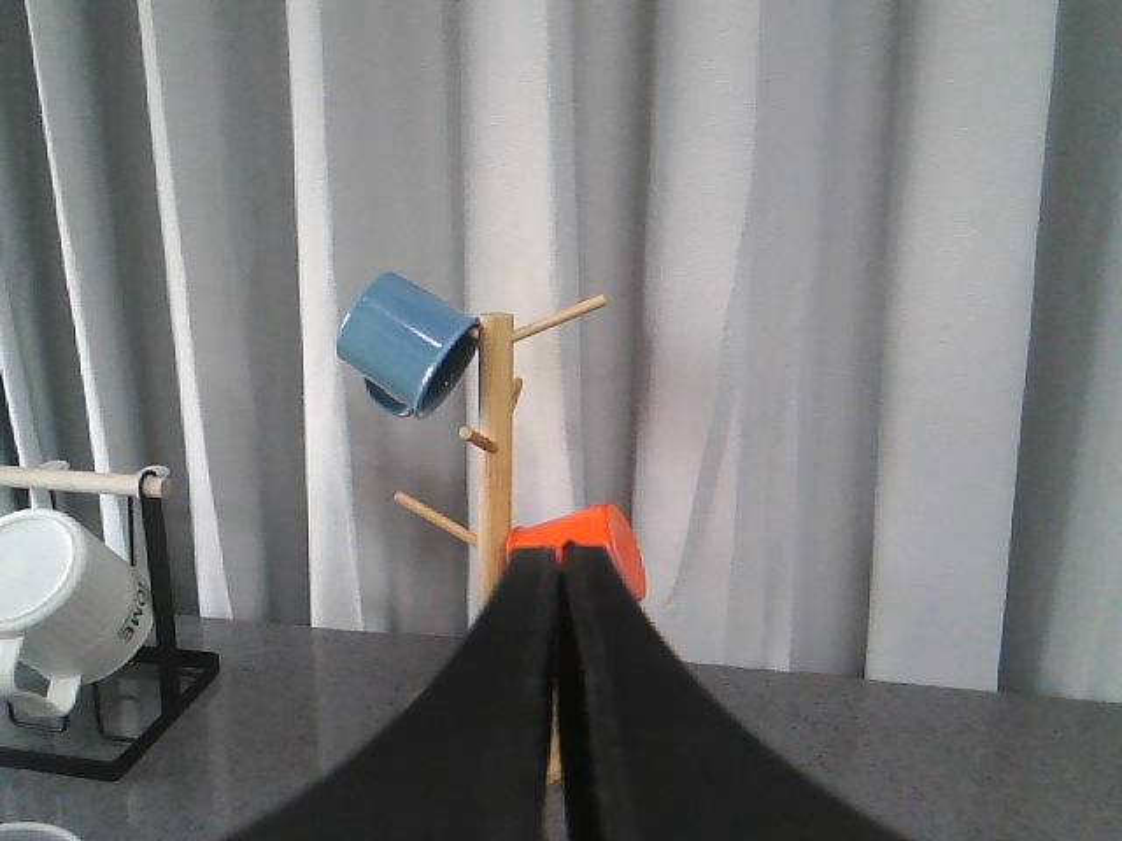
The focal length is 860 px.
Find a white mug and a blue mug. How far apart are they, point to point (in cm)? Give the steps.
White mug: pixel (76, 605), depth ~ 51.8 cm
Blue mug: pixel (407, 340), depth ~ 53.7 cm
Gap in the image plane ~ 25.0 cm
Depth gap = 53.7 - 51.8 = 1.9 cm
Distance = sqrt(gap in the image plane**2 + depth gap**2) = sqrt(25.0**2 + 1.9**2) = 25.1 cm
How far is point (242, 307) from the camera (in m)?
0.72
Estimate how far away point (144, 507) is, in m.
0.58
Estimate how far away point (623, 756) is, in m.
0.07
